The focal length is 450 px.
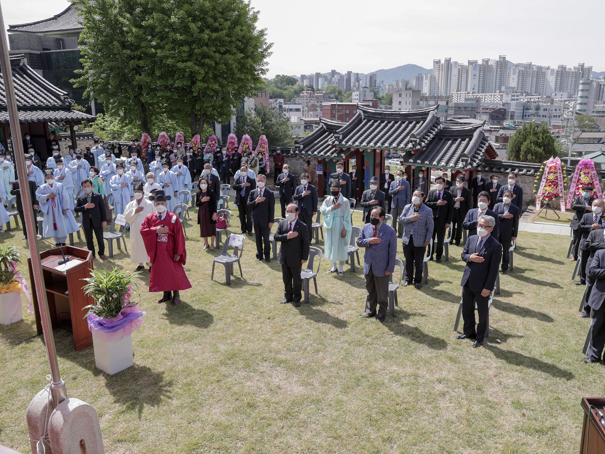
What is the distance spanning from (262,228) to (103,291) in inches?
220

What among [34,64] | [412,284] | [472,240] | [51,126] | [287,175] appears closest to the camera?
[472,240]

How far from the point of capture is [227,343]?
24.5 ft

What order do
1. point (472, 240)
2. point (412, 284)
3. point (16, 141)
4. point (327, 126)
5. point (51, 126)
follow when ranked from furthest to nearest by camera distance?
point (51, 126) → point (327, 126) → point (412, 284) → point (472, 240) → point (16, 141)

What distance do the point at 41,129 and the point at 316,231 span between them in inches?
739

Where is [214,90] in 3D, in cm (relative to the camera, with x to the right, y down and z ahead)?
(-486, -756, 2482)

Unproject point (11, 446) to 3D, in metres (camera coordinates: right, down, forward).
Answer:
(-3.31, 2.49, 5.14)

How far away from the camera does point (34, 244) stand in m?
3.80

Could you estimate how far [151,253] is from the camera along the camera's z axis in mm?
8494

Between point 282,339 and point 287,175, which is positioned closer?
point 282,339

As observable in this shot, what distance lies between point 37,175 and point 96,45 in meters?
12.7

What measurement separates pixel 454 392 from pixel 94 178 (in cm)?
1342

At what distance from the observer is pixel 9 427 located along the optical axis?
5.39 metres

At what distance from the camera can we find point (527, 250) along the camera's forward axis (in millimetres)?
12828

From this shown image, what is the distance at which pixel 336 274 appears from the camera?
35.5 ft

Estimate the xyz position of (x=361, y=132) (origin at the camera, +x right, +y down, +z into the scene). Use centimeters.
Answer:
(247, -393, 1861)

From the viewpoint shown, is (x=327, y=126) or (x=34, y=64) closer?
(x=327, y=126)

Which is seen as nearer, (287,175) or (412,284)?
(412,284)

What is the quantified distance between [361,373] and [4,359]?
17.8 feet

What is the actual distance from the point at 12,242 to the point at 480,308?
41.3ft

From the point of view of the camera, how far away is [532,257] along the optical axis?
40.0 feet

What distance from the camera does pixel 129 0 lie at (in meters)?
24.4

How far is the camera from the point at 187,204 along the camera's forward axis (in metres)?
14.9
